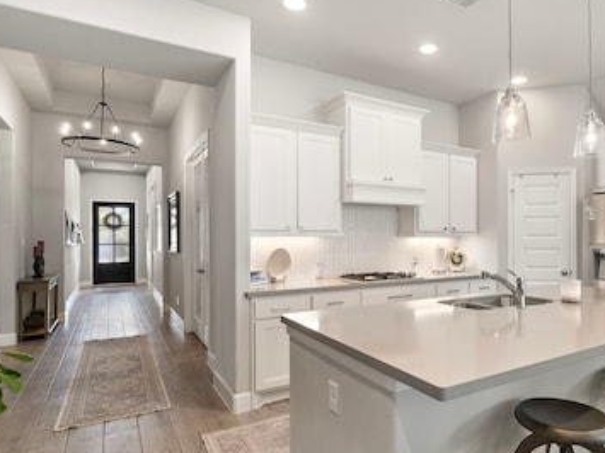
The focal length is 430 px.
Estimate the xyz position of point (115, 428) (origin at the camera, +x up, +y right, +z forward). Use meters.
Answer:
(-1.41, -1.24, 3.31)

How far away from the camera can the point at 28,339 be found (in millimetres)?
6134

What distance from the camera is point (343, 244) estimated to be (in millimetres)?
4713

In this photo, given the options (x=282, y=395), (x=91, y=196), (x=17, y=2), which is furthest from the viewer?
(x=91, y=196)

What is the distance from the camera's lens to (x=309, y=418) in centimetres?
208

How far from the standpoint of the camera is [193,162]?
5.71m

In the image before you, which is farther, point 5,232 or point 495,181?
point 5,232

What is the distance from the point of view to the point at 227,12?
11.6 ft

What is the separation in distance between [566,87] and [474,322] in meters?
3.89

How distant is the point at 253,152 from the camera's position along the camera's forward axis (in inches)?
154

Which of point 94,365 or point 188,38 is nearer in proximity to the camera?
point 188,38

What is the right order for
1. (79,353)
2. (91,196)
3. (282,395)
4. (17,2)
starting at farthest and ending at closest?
(91,196), (79,353), (282,395), (17,2)

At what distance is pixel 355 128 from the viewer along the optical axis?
425 cm

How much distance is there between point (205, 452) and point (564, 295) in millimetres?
2467

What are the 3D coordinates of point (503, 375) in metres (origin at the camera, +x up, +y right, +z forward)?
(-0.46, 0.62, 1.23)

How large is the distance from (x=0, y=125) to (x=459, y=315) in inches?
227

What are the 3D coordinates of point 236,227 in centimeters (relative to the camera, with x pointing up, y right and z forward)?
(-1, -47, 352)

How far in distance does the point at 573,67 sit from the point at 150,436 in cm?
492

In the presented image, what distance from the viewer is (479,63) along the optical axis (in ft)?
13.6

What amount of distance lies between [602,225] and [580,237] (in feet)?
1.34

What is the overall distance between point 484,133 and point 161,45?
368 centimetres

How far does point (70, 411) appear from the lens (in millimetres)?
3664

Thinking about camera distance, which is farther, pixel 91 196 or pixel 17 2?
pixel 91 196
